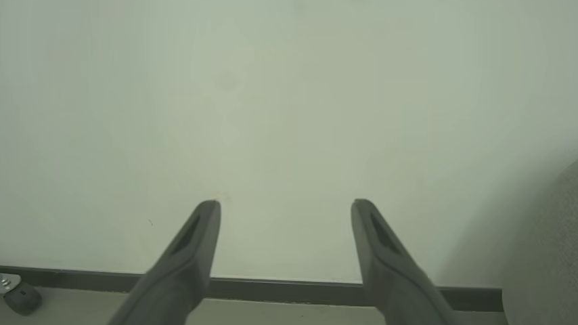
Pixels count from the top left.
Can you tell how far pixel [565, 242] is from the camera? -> Approx. 26.4 cm.
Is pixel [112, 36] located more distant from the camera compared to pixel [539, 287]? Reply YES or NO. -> YES.
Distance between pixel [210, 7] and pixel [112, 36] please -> Approx. 12.3 cm.
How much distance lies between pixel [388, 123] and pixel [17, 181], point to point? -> Approx. 55.8 cm.
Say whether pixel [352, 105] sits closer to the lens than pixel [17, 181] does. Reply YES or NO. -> YES.
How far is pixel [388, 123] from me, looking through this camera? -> Approx. 36.9 cm.
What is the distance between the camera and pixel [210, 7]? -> Approx. 34.9 cm.
